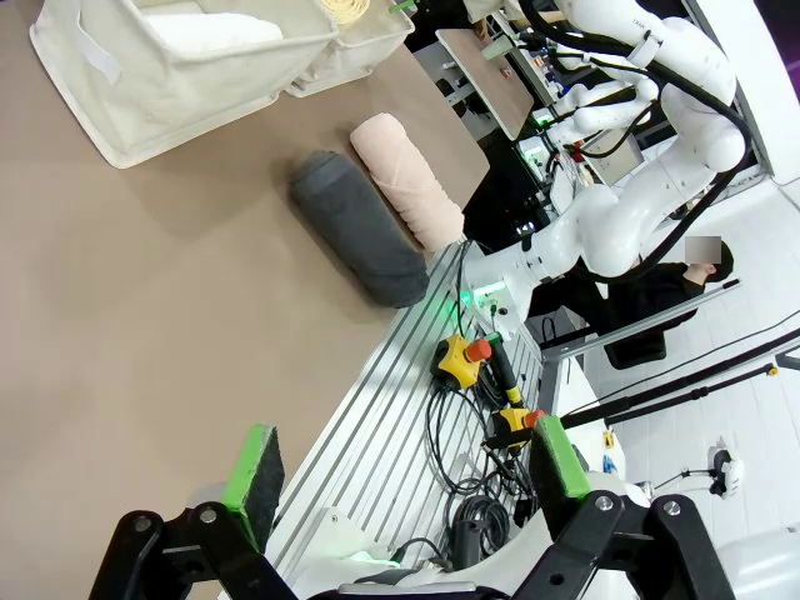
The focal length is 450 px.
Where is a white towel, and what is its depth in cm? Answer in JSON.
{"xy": [211, 26], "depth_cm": 38.7}
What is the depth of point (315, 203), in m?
0.480
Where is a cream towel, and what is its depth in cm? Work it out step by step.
Pixel: (408, 181)
Edge pixels: (365, 120), (450, 242)
Size in pixels = √((450 − 365)² + (242 − 120)²) = 149 px
Real size ≈ 21.4 cm
Distance from the camera = focal length × real size ÷ size in pixels = 450 × 21.4 ÷ 149 = 64.6 cm
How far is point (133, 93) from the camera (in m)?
0.295
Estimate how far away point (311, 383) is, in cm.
43.3
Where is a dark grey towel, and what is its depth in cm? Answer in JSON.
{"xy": [355, 225], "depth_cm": 48.7}
